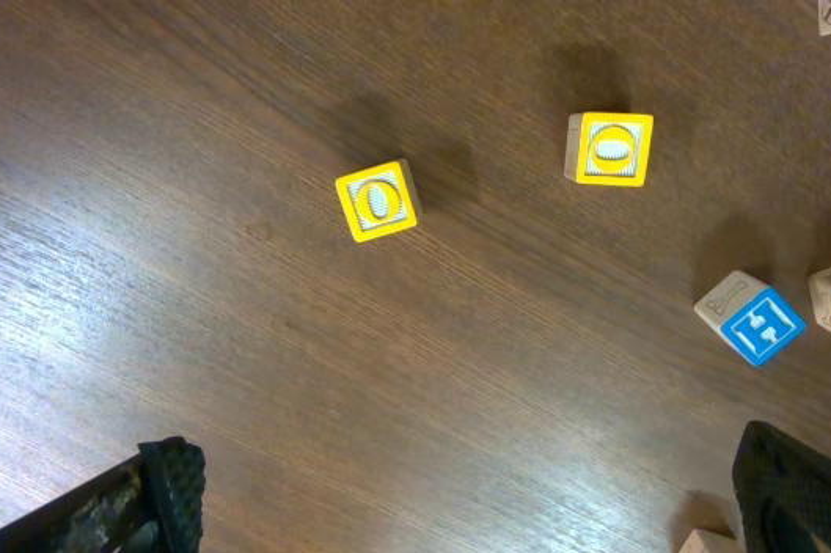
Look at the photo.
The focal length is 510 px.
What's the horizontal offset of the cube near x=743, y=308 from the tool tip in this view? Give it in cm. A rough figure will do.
right 14 cm
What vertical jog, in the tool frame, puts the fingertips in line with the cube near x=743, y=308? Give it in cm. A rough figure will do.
down 4 cm
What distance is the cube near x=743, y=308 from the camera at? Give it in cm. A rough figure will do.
approximately 24 cm
